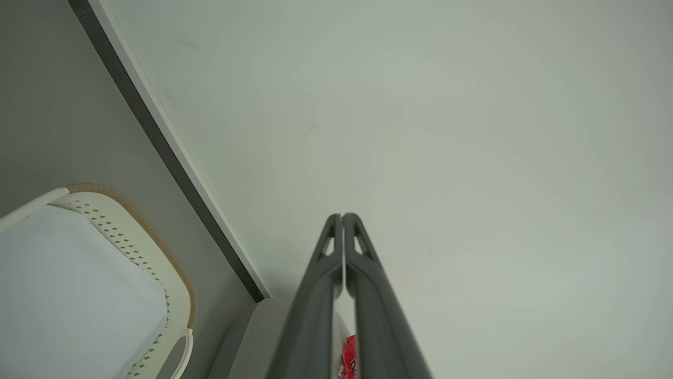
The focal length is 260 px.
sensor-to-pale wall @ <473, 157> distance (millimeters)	551
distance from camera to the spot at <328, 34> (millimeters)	447
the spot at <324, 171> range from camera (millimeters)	598
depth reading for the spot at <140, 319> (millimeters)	414
